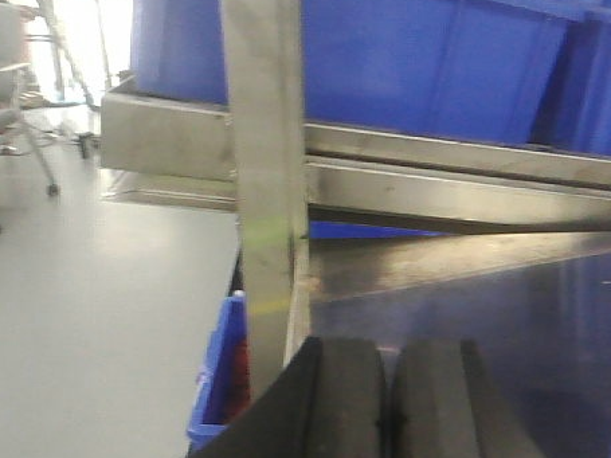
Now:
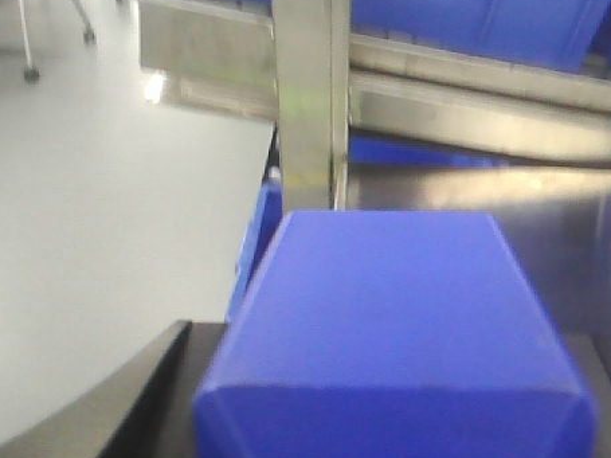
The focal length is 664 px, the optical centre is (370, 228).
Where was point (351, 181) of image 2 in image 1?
[312, 258]
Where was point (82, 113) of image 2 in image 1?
[44, 261]
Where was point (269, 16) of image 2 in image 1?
[226, 107]
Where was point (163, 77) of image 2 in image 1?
[122, 176]
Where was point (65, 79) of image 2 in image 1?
[27, 231]
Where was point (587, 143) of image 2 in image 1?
[539, 206]
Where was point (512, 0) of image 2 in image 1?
[453, 88]
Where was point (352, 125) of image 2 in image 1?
[310, 204]
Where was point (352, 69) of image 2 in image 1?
[308, 152]
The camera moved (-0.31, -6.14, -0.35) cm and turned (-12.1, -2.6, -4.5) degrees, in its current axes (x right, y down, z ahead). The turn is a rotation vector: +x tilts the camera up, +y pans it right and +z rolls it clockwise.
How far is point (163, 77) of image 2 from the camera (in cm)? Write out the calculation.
Match in image 1: (122, 176)
Lens distortion: small
Corrected for the turn = (122, 176) rotated by (12.1, 2.6, 4.5) degrees = (157, 13)
Parallax in y = 13 - 77 = -64 px
Pixels from centre = 13 - 228 = -215 px
Depth = (focal length * move down - pixels from centre * move ahead) / parallax = (664 * (-6.14) - (-215) * (-0.35)) / (-64) = (-4076.96 - 75.25) / (-64) = -4152.21 / (-64) = 64.9 cm
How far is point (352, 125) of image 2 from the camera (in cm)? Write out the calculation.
Match in image 1: (310, 204)
Lens distortion: small
Corrected for the turn = (310, 204) rotated by (12.1, 2.6, 4.5) degrees = (347, 57)
Parallax in y = 57 - 125 = -68 px
Pixels from centre = 57 - 228 = -171 px
Depth = (focal length * move down - pixels from centre * move ahead) / parallax = (664 * (-6.14) - (-171) * (-0.35)) / (-68) = (-4076.96 - 59.85) / (-68) = -4136.81 / (-68) = 60.8 cm
